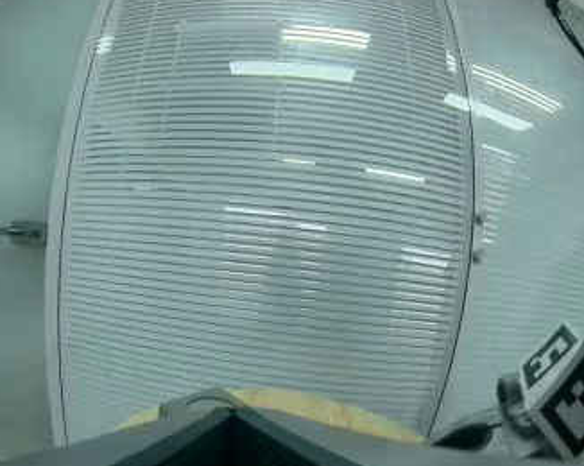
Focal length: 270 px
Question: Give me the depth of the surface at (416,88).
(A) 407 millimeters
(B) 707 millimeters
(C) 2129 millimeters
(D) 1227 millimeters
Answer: B

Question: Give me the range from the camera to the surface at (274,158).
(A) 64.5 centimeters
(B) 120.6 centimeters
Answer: A

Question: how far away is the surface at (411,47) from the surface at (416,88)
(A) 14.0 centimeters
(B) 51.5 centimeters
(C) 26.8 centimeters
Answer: A

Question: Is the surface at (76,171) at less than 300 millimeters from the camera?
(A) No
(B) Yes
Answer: A

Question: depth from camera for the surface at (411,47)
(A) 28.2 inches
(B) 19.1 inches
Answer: A

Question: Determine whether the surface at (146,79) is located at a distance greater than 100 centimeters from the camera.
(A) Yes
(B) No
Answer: B

